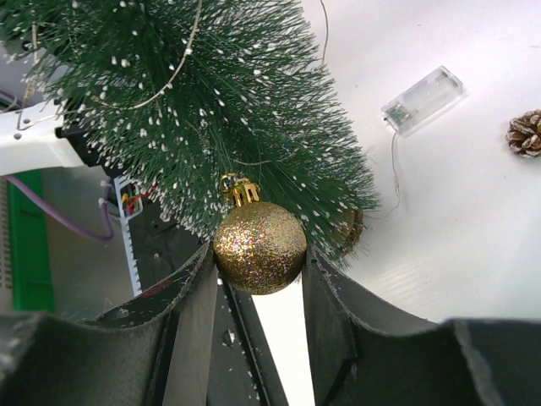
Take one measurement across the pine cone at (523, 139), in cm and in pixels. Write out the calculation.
Actual size ≈ 3.9 cm
Edge pixels: (523, 114), (523, 156)
Size in pixels = 156 - 114 = 42 px
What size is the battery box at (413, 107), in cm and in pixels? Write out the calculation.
Actual size ≈ 8.2 cm
Edge pixels: (390, 124), (456, 77)
Size in pixels = √((456 - 390)² + (124 - 77)²) = 81 px
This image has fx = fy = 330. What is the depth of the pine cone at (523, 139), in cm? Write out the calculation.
Distance from the camera = focal length × actual size / size in pixels = 330 × 3.9 / 42 = 30.6 cm
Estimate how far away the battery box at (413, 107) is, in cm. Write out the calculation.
Distance from the camera = focal length × actual size / size in pixels = 330 × 8.2 / 81 = 33.4 cm
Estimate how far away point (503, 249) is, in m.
0.294
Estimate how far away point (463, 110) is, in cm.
34.2
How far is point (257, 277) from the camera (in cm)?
12.1
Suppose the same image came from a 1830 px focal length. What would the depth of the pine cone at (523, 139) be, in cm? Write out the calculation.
Distance from the camera = focal length × actual size / size in pixels = 1830 × 3.9 / 42 = 169.9 cm
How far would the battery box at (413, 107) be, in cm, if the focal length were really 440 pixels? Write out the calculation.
Distance from the camera = focal length × actual size / size in pixels = 440 × 8.2 / 81 = 44.5 cm
